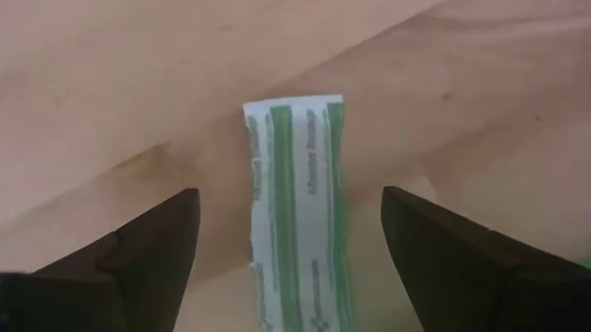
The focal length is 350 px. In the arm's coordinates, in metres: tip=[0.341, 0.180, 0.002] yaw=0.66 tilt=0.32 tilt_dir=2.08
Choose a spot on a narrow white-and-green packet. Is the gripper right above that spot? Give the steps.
Narrow white-and-green packet: pixel (298, 204)
Going straight down, the gripper lands at: (291, 194)
Offset right in the image ~ 0.003 m
Offset up in the image ~ -0.003 m
Image right, in the arm's axes = (cos(yaw), sin(yaw)) = (cos(0.66), sin(0.66)) = (0.790, 0.613)
Image up, in the arm's axes = (-sin(yaw), cos(yaw)) = (-0.613, 0.790)
Move = offset right * image right + offset up * image up = 0.003 * (0.790, 0.613) + (-0.003) * (-0.613, 0.790) = (0.004, -0.001) m
Goal = tip + move = (0.341, 0.180) + (0.004, -0.001) = (0.345, 0.179) m
Distance to move = sqrt(0.004**2 + (-0.001)**2) = 0.004 m
Lined up (within 0.02 m)? 0.004 < 0.02, so yes
